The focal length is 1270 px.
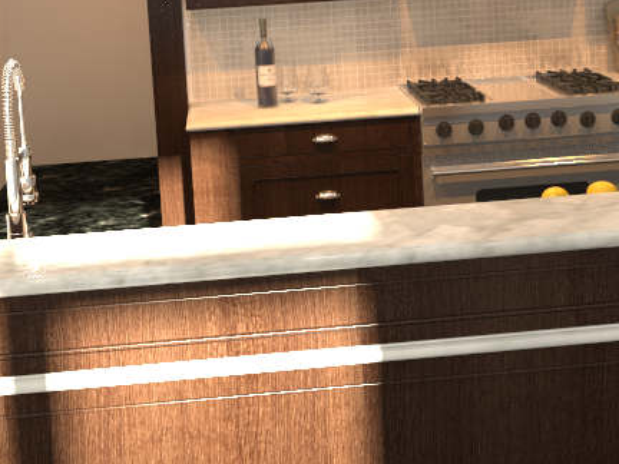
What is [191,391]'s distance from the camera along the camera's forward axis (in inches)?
96.6

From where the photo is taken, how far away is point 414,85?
223 inches

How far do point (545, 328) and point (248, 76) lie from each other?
3.34 metres

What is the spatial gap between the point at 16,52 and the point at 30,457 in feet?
22.7

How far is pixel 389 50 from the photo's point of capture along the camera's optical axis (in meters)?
5.64

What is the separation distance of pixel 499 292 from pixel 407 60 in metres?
3.32

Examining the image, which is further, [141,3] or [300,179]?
[141,3]

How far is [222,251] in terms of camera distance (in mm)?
2465

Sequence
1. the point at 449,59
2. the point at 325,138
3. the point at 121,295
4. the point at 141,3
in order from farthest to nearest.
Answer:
the point at 141,3
the point at 449,59
the point at 325,138
the point at 121,295

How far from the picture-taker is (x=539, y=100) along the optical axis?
506 centimetres

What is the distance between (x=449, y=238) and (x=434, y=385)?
283mm

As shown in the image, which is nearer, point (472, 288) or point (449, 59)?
point (472, 288)

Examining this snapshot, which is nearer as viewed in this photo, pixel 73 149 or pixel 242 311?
pixel 242 311

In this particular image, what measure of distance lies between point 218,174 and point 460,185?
98 cm

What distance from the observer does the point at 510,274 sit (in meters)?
2.45

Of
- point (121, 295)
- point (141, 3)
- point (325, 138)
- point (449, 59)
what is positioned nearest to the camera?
point (121, 295)

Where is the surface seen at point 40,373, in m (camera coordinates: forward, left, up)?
(2.42, 0.50, -0.25)

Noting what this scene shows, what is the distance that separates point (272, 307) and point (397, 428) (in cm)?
34

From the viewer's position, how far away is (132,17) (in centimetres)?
899

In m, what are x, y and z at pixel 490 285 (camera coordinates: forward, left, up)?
(2.46, -0.35, -0.10)

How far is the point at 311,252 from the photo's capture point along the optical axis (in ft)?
7.93

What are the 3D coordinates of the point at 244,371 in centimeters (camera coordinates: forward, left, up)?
(243, 12, -25)

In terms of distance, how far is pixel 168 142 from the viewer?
5666 millimetres
